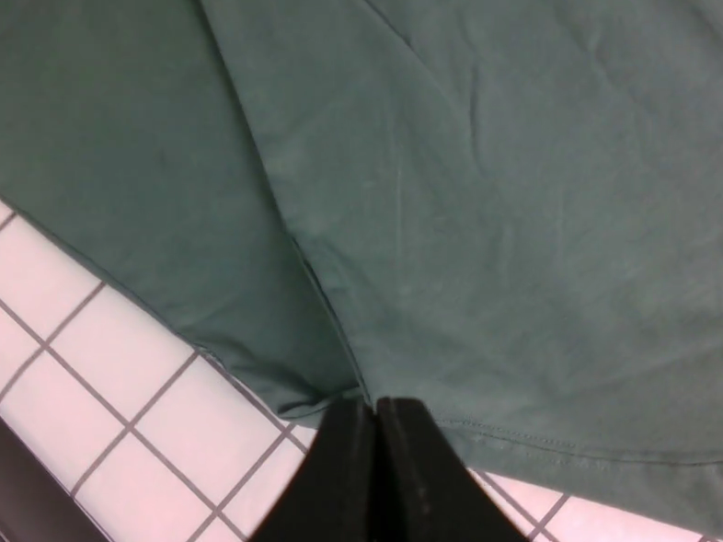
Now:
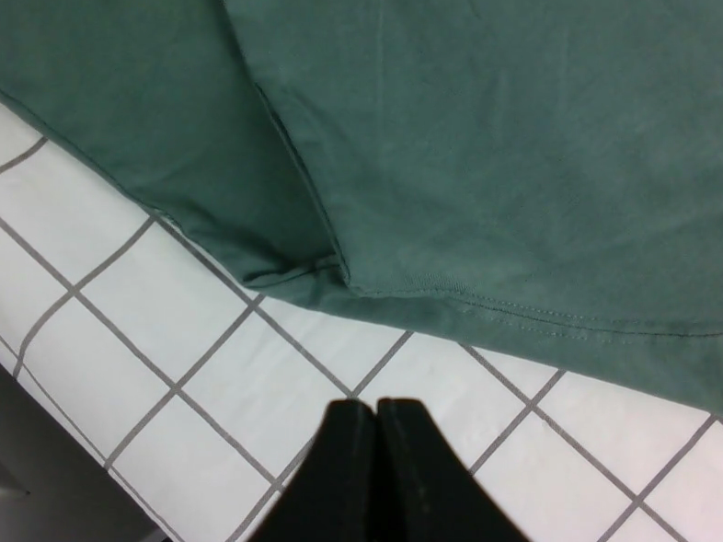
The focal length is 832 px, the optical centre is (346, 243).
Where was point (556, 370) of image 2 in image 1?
[561, 495]
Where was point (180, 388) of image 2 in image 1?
[221, 511]
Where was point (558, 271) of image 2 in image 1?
[561, 403]
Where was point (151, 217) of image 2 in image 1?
[195, 352]
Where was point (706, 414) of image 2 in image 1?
[698, 536]
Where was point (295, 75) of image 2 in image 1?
[324, 228]
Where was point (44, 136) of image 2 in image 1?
[103, 282]
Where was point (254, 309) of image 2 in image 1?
[287, 436]
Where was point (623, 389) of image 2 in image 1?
[623, 512]
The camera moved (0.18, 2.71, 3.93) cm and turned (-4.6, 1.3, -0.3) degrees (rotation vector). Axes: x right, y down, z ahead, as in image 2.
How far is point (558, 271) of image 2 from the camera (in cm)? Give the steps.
Same point in image 1: (561, 403)
Lens distortion: small
Corrected for the turn = (561, 403) rotated by (4.6, -1.3, 0.3) degrees = (538, 335)
Shift in y = 335 - 271 = 64 px
Pixels from centre = 335 - 243 = 92 px
Depth = (focal length * move down - pixels from centre * move ahead) / shift = (832 * 2.71 - 92 * 3.93) / 64 = (2254.72 - 361.56) / 64 = 1893.16 / 64 = 29.6 cm
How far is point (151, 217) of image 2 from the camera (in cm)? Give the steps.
Same point in image 1: (195, 352)
Lens distortion: small
Corrected for the turn = (195, 352) rotated by (4.6, -1.3, 0.3) degrees = (176, 284)
Shift in y = 284 - 217 = 67 px
Pixels from centre = 284 - 243 = 41 px
Depth = (focal length * move down - pixels from centre * move ahead) / shift = (832 * 2.71 - 41 * 3.93) / 67 = (2254.72 - 161.13) / 67 = 2093.59 / 67 = 31.2 cm
